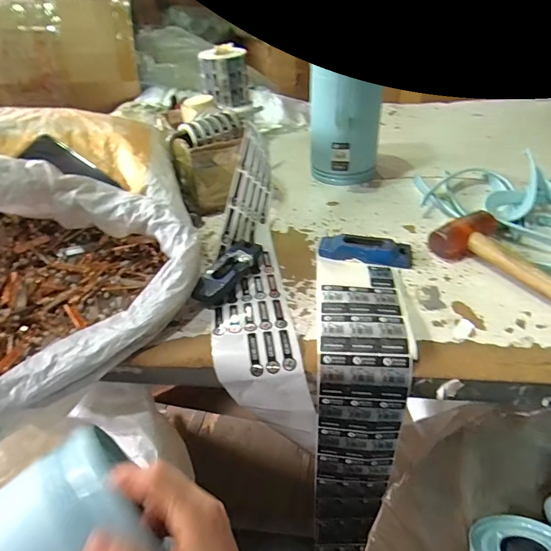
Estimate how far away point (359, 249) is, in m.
0.58
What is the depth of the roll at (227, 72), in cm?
87.4
